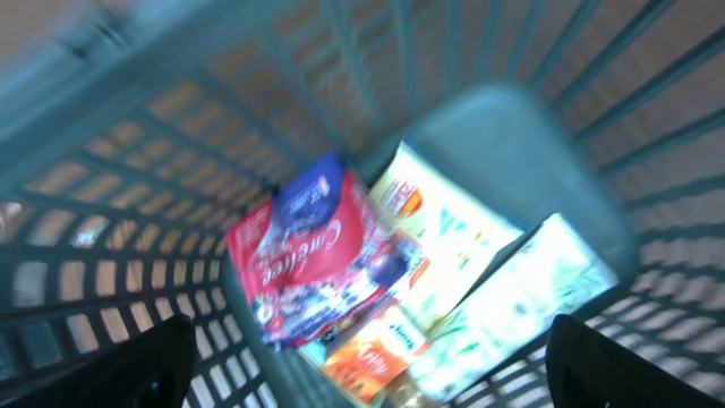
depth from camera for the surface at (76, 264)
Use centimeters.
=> 23.0 centimeters
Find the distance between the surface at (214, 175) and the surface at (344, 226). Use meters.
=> 0.102 meters
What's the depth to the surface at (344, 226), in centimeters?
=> 28.8 centimeters
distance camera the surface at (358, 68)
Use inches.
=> 9.5 inches
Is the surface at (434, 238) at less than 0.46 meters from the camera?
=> yes
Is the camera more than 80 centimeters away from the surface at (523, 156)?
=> no
